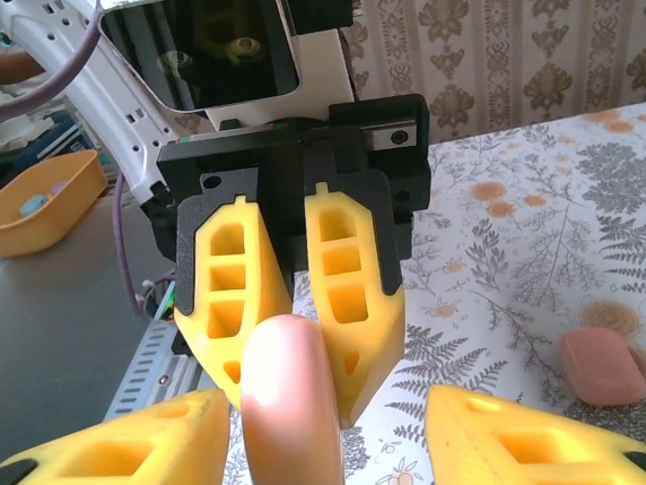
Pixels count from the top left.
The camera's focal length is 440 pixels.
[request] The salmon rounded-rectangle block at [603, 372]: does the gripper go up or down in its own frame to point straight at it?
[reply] down
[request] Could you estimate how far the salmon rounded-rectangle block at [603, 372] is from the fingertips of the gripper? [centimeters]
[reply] approx. 29.3 centimeters
